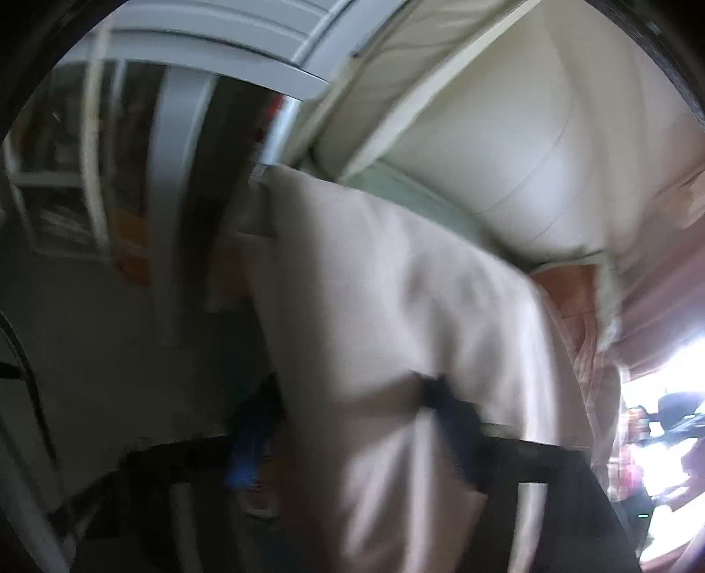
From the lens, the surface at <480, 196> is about 415 millimeters away.
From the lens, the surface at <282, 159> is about 277 millimeters away.
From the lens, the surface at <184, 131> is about 126 millimeters away.
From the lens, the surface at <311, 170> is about 288 millimeters away.
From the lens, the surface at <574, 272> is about 615 millimeters away.
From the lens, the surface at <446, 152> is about 331 millimeters away.
